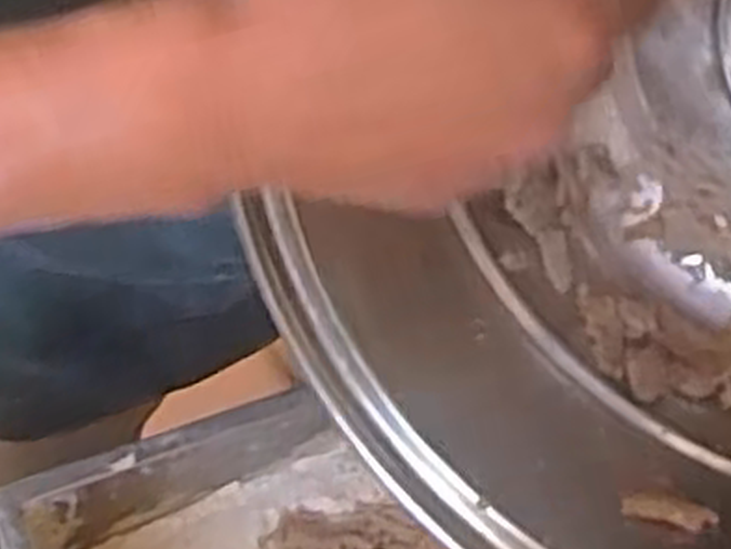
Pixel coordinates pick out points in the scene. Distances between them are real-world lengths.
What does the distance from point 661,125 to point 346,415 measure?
170 mm

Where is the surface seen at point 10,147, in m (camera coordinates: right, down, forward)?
(-0.083, -0.030, 0.265)

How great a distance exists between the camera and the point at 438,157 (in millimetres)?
294

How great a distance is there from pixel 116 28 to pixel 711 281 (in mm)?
289

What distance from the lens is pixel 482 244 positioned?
1.497 feet

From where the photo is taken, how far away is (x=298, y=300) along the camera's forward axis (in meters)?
0.41

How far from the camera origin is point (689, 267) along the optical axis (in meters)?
0.48

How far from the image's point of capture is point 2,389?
24.07 inches

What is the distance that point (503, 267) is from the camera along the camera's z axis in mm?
456

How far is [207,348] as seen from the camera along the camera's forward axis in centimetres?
64.6

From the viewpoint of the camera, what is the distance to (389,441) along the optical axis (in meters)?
0.41

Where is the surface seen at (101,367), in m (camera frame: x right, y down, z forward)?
(-0.143, 0.050, 0.611)

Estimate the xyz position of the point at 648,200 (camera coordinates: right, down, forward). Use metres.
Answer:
(0.109, -0.029, 0.480)

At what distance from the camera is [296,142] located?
0.28m
